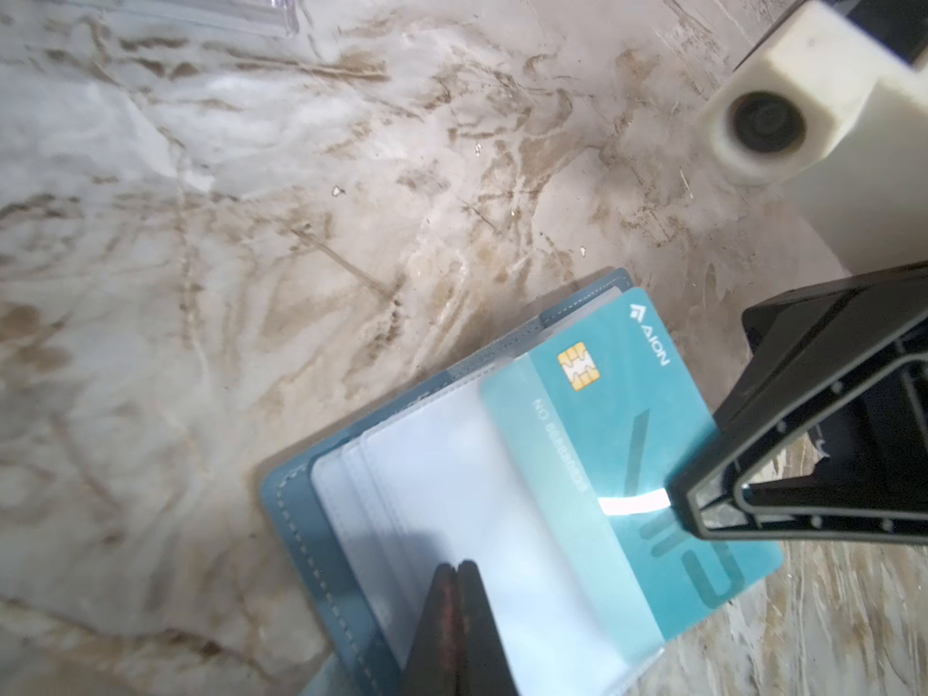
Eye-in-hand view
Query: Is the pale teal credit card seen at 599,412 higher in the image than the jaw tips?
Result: Yes.
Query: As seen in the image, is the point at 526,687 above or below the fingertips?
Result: The point at 526,687 appears below the fingertips in the image.
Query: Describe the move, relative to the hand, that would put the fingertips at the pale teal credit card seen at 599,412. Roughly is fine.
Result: 0.04 m to the right, 0.03 m up and 0.03 m forward in the gripper frame.
